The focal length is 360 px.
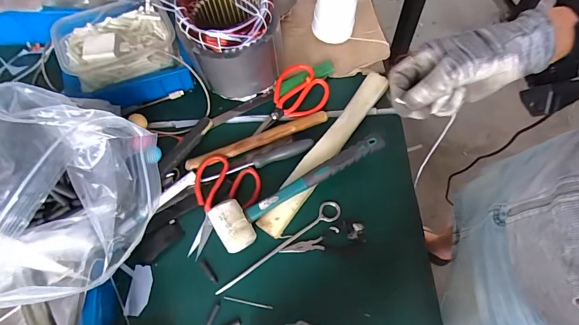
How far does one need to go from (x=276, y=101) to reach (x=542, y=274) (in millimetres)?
461

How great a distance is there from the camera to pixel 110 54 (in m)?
0.554

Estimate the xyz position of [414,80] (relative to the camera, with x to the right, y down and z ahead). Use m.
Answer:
(0.123, -0.080, 0.346)

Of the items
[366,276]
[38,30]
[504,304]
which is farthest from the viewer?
[38,30]

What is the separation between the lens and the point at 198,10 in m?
0.570

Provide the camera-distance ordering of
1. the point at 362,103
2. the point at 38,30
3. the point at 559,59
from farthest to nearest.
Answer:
the point at 38,30, the point at 362,103, the point at 559,59

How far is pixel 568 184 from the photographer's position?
1.056 ft

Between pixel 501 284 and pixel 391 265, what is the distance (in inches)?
5.90

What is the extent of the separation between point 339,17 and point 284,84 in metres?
0.176

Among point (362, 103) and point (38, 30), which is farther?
point (38, 30)

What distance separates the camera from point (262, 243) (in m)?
0.548

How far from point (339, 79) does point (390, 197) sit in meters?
0.244

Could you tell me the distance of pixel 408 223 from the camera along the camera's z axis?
0.548m

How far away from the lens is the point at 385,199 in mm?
566

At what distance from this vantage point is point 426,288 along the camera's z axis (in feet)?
1.693

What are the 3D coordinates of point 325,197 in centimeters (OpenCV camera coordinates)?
(5.9, 5.7, 57.8)

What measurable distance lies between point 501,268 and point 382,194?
19.6 centimetres

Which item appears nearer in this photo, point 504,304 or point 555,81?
point 555,81

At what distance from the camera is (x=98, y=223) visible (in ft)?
1.435

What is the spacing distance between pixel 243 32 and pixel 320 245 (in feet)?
1.089

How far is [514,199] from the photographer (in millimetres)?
435

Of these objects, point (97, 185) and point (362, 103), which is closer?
point (97, 185)

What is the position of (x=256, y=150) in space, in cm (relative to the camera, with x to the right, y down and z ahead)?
(-5.5, -2.0, 61.5)
